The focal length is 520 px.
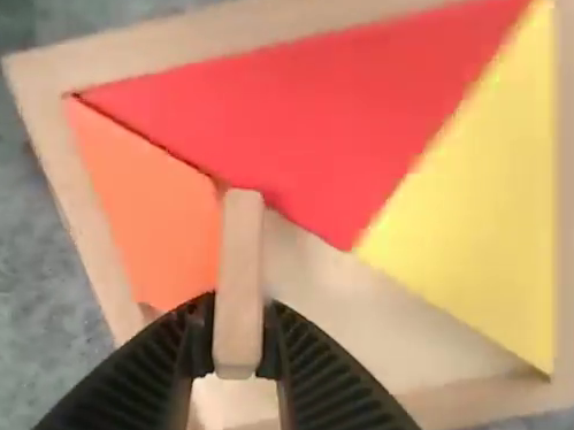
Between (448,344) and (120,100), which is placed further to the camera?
(448,344)

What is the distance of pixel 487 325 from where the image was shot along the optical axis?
0.456ft

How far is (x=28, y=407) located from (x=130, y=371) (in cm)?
7.2

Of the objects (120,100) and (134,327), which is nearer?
(120,100)

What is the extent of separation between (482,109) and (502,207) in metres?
0.024

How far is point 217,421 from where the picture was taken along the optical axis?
15.1cm

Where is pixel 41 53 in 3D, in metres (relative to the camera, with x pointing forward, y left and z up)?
(0.102, 0.049, 0.032)

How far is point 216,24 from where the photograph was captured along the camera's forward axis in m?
0.105

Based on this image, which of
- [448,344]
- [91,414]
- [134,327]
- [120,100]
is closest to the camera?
[91,414]

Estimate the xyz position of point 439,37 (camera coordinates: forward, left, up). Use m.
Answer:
(0.110, -0.031, 0.036)

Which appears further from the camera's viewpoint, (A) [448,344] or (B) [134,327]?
(A) [448,344]

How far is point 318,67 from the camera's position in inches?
4.31

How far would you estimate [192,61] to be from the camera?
0.106m

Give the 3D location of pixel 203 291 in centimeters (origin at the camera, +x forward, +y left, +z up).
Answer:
(12.5, 2.0, -1.9)

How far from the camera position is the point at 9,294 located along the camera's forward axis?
0.131 metres

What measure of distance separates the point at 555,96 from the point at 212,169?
0.077m

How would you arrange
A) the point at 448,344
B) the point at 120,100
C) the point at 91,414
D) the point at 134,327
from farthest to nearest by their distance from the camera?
the point at 448,344 → the point at 134,327 → the point at 120,100 → the point at 91,414

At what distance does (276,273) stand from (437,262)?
0.040 meters

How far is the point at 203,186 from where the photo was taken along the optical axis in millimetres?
115

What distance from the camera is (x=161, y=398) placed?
0.089 meters

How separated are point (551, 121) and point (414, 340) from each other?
0.219 feet

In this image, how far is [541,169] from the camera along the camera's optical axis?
0.124 m

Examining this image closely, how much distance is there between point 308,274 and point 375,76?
5.3 centimetres
